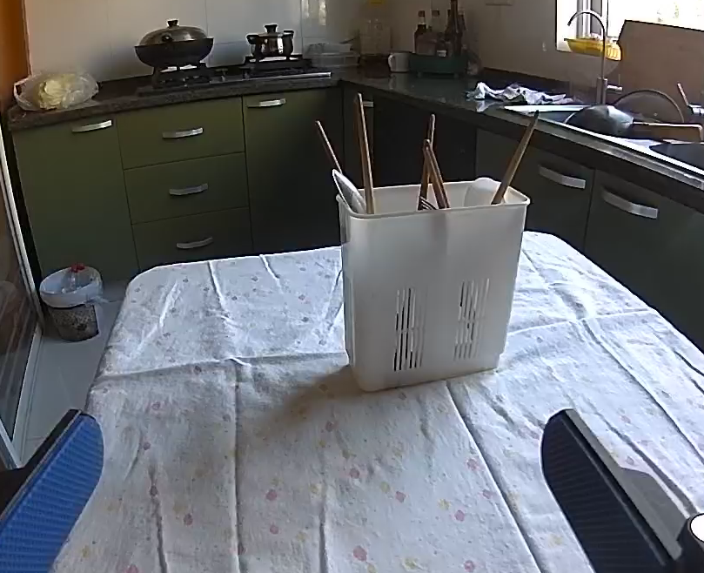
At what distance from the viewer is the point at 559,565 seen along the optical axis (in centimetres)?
28.4

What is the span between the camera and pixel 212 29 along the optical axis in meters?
2.190

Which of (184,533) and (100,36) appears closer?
(184,533)

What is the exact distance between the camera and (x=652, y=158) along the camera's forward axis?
33.81 inches

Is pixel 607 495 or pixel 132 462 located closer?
pixel 607 495

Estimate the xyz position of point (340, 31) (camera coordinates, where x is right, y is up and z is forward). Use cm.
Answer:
(-4.4, 125.4, 243.7)

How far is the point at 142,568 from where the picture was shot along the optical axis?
28.2cm

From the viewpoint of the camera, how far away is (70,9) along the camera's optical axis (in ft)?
6.211

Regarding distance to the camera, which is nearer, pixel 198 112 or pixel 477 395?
pixel 477 395

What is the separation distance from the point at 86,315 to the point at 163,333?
1.448m

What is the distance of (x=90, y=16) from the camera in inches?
76.50

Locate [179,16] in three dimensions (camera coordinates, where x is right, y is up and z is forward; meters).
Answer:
(-0.765, 1.212, 2.105)

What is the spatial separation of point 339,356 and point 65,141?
5.424 feet

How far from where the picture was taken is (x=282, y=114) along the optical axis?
1954 millimetres

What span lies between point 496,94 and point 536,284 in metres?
1.015

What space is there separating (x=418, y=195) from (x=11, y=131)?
1.748 meters

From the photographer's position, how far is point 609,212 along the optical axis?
3.005 feet

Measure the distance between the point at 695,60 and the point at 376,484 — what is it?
4.508 feet

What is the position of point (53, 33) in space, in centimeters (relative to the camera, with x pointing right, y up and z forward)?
(-130.9, 111.5, 190.9)

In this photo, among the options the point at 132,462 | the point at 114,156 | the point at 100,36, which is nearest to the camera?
the point at 132,462

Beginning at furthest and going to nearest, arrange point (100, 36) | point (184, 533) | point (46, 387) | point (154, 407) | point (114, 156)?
point (100, 36) > point (114, 156) > point (46, 387) > point (154, 407) > point (184, 533)

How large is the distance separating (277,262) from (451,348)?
30.4cm

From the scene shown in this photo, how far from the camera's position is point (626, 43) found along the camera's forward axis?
1332 mm
